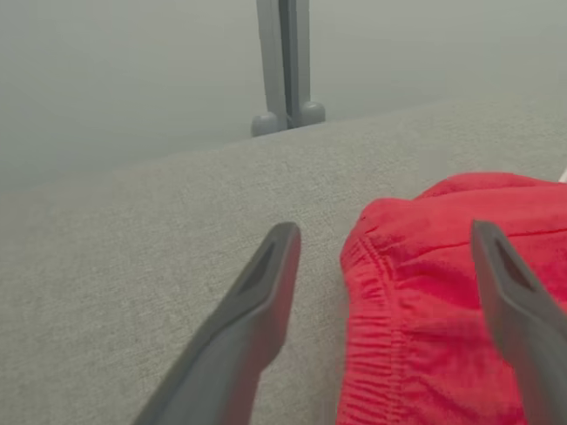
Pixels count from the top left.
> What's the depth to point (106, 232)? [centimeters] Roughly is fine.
The depth is 25 cm.
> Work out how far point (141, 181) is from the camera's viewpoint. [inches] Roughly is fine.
About 11 in.
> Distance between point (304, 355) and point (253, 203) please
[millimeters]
I'd say 104 mm.
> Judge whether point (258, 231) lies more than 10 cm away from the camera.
yes
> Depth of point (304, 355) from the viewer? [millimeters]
Maybe 174 mm.
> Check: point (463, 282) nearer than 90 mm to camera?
no
